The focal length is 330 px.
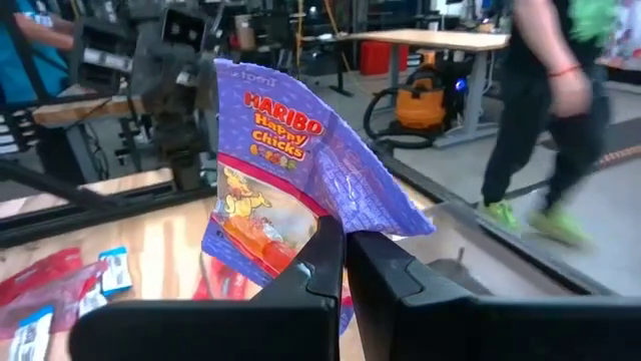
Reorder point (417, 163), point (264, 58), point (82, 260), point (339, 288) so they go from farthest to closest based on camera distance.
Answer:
point (264, 58) > point (417, 163) > point (82, 260) > point (339, 288)

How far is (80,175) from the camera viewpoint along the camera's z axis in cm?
139.1

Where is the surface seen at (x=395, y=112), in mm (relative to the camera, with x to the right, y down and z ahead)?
(802, -693, 3425)

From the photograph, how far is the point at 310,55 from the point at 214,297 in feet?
14.73

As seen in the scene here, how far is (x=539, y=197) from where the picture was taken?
2.03 meters

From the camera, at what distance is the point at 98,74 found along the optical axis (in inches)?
12.22

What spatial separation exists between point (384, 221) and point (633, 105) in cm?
471.0

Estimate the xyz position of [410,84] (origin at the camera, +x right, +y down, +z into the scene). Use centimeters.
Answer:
(83.6, -86.0, 297.6)

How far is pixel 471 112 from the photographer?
2.81 metres

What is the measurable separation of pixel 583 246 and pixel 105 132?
3.22 m

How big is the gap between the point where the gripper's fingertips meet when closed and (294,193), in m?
0.03

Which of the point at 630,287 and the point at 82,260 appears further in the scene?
the point at 630,287

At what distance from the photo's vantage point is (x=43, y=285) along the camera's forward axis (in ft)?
1.31

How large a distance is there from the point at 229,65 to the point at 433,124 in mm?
3133

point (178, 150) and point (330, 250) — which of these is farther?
point (178, 150)

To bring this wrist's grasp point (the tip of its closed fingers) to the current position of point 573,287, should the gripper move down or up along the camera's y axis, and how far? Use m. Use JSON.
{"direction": "down", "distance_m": 0.102}

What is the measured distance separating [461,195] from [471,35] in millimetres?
1599

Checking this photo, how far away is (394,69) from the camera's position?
3.50 meters

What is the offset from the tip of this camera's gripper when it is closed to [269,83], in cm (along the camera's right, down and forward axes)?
(-2.7, -5.1, 0.2)

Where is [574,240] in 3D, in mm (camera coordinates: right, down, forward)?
(1308, 313, 1649)

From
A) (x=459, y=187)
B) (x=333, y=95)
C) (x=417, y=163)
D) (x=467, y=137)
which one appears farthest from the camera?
(x=333, y=95)

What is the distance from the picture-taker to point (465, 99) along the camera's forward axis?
2.96 meters

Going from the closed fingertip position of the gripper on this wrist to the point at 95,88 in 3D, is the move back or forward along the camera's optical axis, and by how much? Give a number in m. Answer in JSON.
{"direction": "forward", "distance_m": 0.196}

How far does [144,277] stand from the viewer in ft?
1.40

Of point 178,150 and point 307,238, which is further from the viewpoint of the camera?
point 178,150

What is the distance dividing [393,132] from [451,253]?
2.67m

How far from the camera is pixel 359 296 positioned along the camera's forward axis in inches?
3.41
